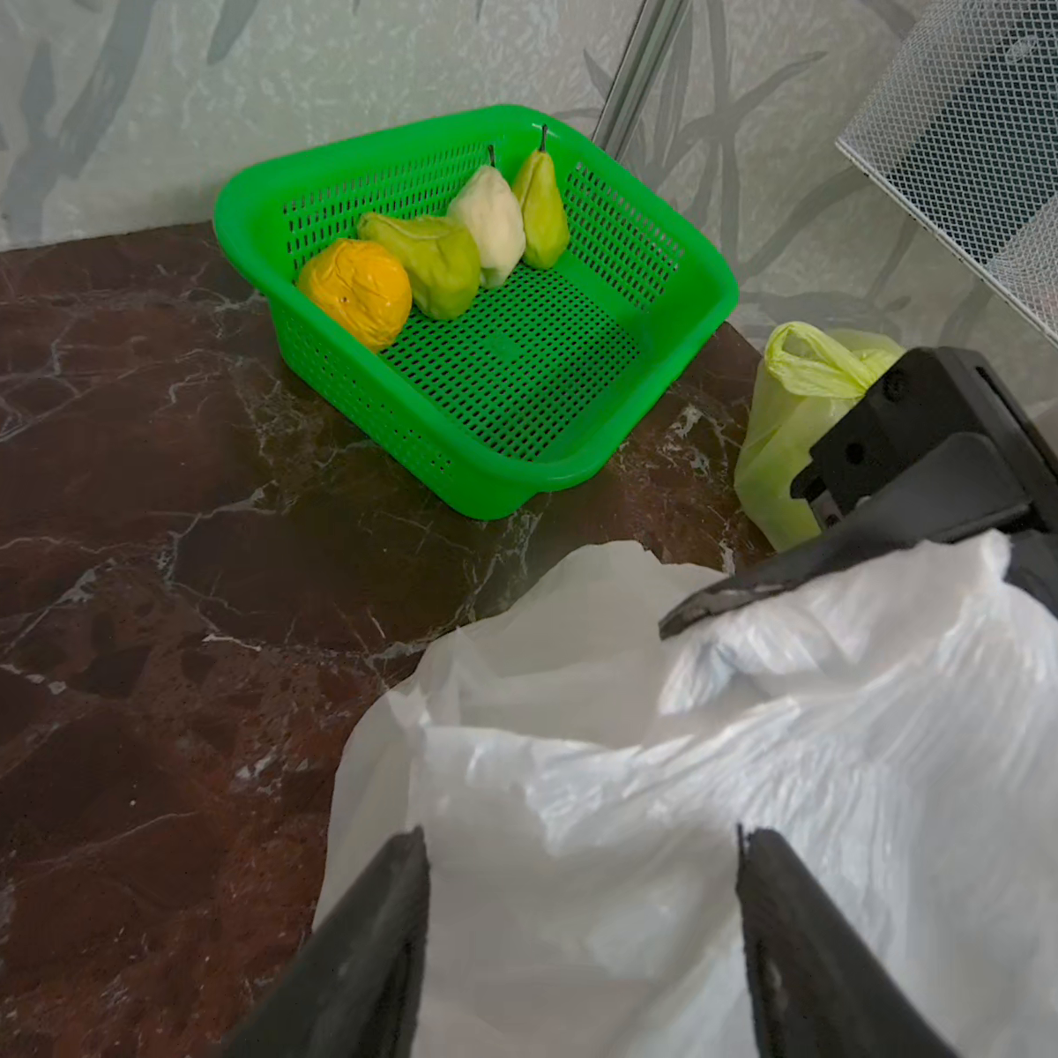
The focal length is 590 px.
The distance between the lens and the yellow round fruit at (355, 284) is 0.387 meters.
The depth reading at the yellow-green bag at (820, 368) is 0.431 meters.
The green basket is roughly 0.266 meters across.
